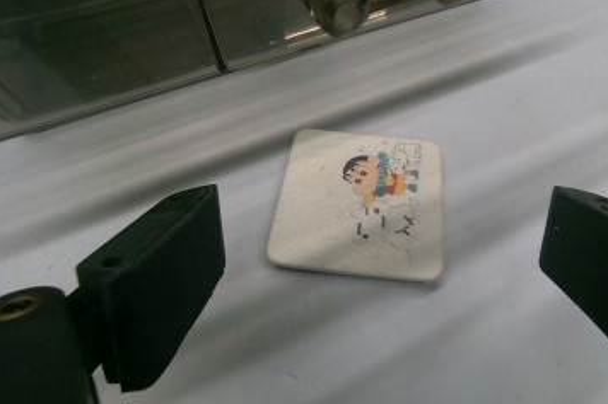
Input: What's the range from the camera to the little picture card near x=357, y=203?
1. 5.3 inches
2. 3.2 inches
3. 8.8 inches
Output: 1. 5.3 inches
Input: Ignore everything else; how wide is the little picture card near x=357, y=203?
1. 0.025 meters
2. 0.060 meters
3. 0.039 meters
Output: 2. 0.060 meters
